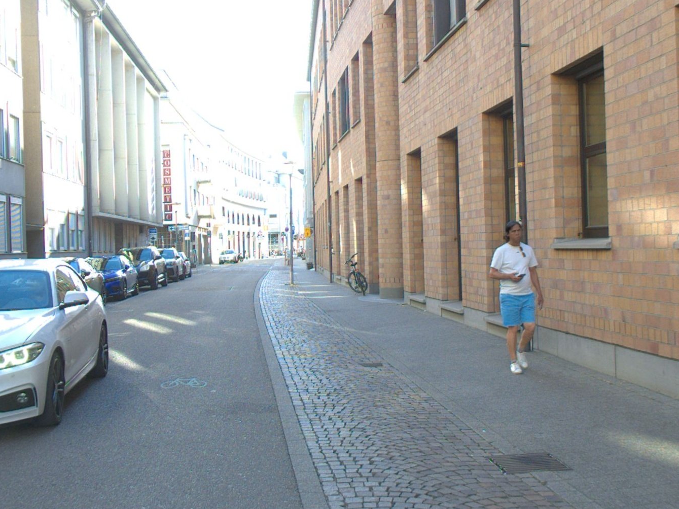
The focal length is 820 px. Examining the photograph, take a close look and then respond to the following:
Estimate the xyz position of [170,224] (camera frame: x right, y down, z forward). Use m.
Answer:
(-11.69, -1.94, 56.24)

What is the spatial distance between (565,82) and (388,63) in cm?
1182

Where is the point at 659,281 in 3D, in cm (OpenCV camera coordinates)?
(313, 25, 808)

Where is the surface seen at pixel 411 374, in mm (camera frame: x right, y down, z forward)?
(877, 1404, 10102)

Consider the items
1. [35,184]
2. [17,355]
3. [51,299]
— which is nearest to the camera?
[17,355]

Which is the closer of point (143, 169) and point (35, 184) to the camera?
point (35, 184)

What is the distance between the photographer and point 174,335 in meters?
14.2

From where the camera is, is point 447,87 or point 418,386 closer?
point 418,386

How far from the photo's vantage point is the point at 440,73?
16120mm

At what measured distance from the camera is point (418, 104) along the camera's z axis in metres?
18.2

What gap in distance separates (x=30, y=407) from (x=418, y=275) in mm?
13425

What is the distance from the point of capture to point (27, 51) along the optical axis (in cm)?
2847

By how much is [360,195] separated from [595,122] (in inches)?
650

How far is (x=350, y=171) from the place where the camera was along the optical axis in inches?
1103

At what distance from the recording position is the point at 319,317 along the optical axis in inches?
697

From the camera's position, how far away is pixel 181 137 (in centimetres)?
6811

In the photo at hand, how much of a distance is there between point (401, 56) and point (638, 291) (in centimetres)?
1245

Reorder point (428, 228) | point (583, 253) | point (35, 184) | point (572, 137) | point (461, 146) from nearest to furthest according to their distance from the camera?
point (583, 253) → point (572, 137) → point (461, 146) → point (428, 228) → point (35, 184)

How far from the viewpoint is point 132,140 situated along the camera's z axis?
46720 mm

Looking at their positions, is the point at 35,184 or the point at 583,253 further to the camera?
the point at 35,184

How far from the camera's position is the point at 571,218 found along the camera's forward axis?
1056cm

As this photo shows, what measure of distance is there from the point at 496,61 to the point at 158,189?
1831 inches

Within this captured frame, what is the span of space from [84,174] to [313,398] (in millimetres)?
28937
